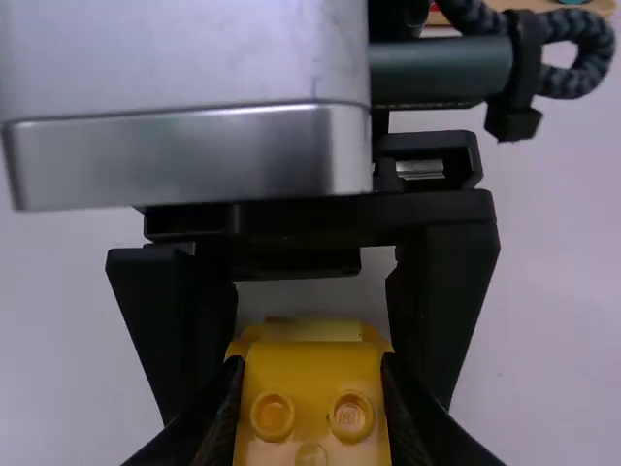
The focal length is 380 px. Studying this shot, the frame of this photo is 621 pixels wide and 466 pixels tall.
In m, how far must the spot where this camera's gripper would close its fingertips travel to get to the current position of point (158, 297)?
0.046

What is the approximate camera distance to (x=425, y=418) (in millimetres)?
63

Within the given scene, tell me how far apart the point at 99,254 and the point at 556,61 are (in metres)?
0.362

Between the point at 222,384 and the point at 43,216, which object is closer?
the point at 222,384

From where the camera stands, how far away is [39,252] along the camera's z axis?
0.617 ft

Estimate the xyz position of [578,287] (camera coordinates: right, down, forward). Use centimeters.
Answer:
(12.3, 2.3, 17.4)

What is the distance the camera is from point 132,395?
5.70 inches

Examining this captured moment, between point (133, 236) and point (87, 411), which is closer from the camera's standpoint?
point (87, 411)

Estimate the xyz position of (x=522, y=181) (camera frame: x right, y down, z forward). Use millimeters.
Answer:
(122, -33, 220)

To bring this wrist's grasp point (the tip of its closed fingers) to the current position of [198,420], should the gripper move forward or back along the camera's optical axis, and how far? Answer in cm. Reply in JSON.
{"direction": "back", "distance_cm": 3.2}

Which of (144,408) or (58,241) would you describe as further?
(58,241)

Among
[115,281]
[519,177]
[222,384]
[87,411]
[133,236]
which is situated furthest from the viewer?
[519,177]

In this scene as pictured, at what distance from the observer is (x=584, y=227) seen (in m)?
0.197

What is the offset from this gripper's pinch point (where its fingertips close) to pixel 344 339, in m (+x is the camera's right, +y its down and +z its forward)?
(0.009, -0.005, 0.016)

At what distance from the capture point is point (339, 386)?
85 millimetres

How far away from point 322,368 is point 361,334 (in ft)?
0.098

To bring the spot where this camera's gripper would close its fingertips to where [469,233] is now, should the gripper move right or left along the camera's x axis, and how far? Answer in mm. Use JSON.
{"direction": "right", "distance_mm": 38}

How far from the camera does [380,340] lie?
0.117m

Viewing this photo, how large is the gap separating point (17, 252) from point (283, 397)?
180 mm

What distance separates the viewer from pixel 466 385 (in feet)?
0.481

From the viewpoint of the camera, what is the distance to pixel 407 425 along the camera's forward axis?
2.69 inches

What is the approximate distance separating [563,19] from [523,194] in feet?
0.487

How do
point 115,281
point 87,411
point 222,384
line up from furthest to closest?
point 87,411 → point 115,281 → point 222,384

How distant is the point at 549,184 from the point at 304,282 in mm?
155

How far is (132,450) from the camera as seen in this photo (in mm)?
133

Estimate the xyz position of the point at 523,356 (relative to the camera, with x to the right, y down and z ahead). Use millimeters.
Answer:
(86, 48, 153)

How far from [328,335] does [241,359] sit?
0.031 metres
